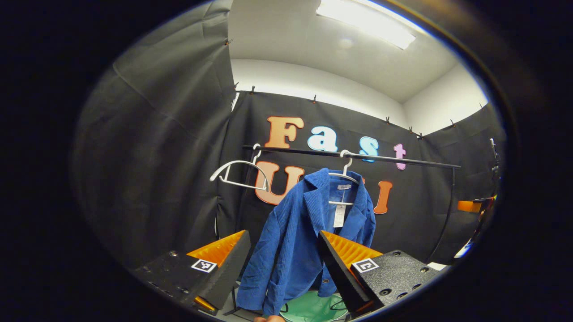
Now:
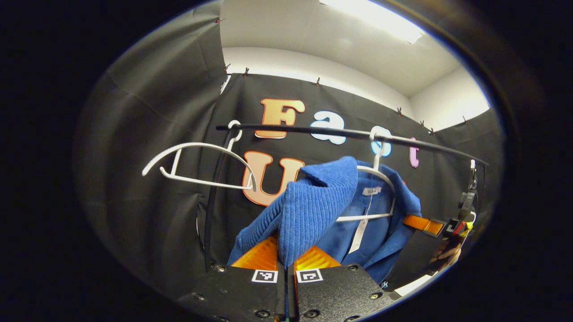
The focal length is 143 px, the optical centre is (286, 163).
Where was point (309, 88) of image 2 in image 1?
[307, 105]
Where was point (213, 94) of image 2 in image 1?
[226, 111]
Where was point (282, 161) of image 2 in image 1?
[286, 168]
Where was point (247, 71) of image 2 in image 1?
[253, 89]
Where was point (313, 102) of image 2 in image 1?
[310, 118]
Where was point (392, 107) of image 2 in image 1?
[381, 117]
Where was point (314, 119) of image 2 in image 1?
[311, 133]
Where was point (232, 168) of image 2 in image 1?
[246, 175]
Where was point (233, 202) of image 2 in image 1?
[246, 203]
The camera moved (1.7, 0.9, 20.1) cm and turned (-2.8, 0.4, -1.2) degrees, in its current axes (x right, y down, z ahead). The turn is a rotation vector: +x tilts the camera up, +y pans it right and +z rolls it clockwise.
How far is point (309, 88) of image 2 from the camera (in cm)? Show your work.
Match in image 1: (307, 105)
Lens distortion: too large to triangulate
Depth ≈ 89.8 cm
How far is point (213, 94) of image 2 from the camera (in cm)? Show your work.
Match in image 1: (226, 111)
Lens distortion: too large to triangulate
Depth ≈ 75.5 cm
